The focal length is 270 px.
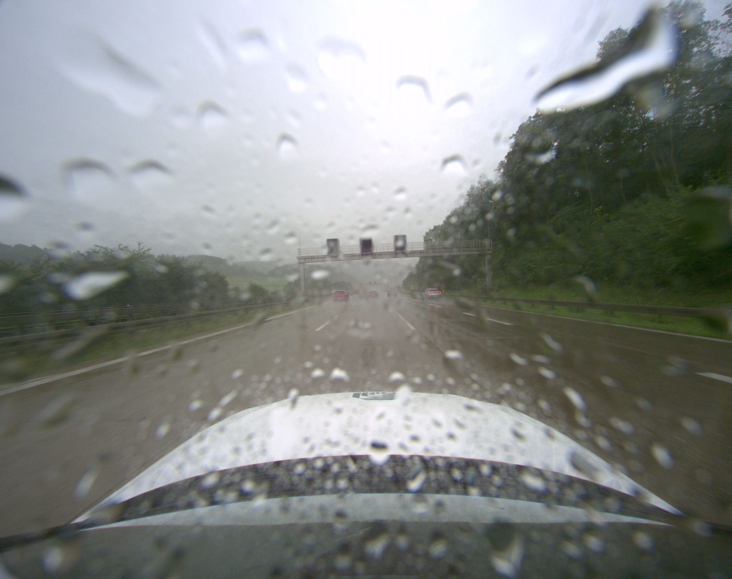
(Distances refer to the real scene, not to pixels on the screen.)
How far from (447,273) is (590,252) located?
34.9 metres

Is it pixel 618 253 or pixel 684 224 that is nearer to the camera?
pixel 684 224

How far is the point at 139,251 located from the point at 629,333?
4724cm

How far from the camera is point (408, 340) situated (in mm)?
8206

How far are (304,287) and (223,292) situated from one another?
1293 inches

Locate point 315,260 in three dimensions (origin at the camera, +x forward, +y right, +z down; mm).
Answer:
(33892, -6903, -3362)

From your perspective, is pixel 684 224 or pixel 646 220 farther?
pixel 646 220

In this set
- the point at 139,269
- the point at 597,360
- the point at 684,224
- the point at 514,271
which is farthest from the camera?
the point at 139,269

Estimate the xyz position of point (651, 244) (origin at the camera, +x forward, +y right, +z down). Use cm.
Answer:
(1354, 1384, -214)

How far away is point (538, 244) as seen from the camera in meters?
29.7

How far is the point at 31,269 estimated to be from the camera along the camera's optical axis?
26322mm

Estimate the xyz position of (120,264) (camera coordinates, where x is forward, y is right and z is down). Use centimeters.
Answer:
(3354, -3067, -286)

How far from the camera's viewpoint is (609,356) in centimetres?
592

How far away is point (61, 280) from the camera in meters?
27.9

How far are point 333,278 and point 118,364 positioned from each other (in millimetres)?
27855

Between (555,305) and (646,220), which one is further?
(555,305)

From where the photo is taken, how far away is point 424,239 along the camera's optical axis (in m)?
33.1

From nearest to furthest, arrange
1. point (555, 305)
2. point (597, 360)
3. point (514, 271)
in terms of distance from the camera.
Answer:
point (597, 360), point (555, 305), point (514, 271)

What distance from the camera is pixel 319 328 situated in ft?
37.4

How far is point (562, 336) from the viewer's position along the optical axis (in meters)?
8.23

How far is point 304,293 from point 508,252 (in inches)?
1039

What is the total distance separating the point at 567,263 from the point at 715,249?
9803 millimetres

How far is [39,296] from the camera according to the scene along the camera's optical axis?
86.1 feet
